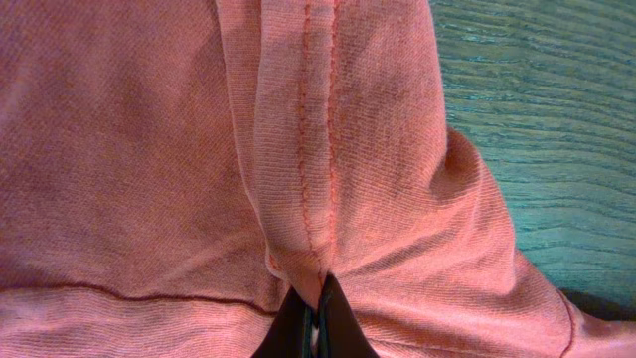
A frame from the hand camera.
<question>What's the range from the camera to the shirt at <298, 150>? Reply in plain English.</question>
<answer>I'd say 8.2 cm.</answer>
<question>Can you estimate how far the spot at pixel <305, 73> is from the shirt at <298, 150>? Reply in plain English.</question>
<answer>Just about 1.9 cm.</answer>
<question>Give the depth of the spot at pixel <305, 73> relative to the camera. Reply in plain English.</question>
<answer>Its depth is about 7.8 cm.</answer>
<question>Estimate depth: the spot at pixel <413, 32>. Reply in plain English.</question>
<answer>Close to 8.1 cm.</answer>
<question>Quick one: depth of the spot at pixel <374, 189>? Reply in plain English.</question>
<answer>Roughly 8.7 cm.</answer>
